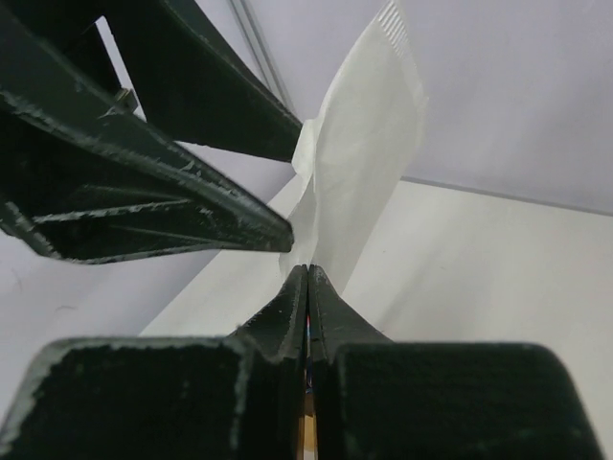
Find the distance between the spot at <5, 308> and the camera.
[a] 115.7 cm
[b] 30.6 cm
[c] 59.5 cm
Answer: [c]
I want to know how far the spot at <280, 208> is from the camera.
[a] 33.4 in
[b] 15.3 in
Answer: [a]
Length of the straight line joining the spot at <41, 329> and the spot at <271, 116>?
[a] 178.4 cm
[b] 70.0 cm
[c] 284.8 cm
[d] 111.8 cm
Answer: [b]
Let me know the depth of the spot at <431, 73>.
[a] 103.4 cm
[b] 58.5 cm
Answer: [b]
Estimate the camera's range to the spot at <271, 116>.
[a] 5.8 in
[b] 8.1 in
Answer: [a]
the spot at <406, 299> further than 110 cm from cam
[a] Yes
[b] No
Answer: [b]
